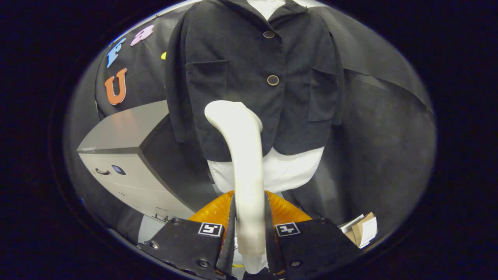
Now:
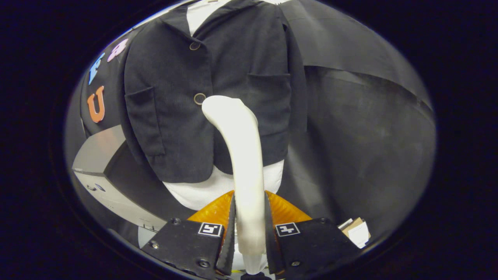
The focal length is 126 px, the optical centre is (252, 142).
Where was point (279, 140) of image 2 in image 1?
[325, 127]
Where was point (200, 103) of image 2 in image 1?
[272, 84]
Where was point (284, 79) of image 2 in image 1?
[334, 77]
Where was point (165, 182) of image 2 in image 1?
[210, 161]
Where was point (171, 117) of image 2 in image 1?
[241, 92]
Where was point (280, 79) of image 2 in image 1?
[332, 77]
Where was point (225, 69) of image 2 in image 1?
[294, 60]
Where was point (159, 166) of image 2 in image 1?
[212, 142]
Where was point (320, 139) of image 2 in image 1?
[344, 135]
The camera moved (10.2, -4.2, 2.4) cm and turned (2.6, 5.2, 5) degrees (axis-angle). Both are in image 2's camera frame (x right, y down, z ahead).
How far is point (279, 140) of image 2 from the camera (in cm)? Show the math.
Match in image 1: (325, 127)
Lens distortion: too large to triangulate
Estimated depth: about 28.7 cm
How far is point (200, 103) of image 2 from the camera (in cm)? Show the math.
Match in image 1: (272, 84)
Lens distortion: too large to triangulate
Estimated depth: about 19.6 cm
